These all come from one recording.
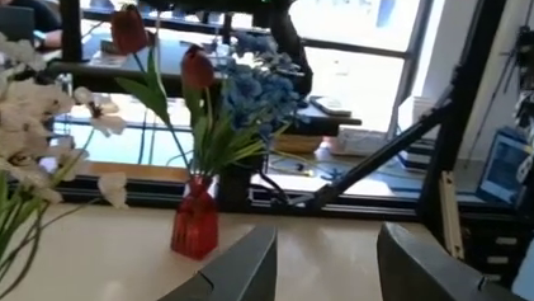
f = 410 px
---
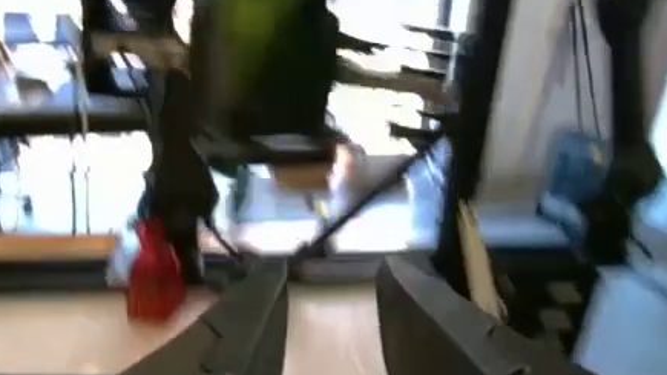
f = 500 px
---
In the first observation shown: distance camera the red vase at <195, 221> The distance between the lens and the red vase at <195, 221> is 55.9 cm.
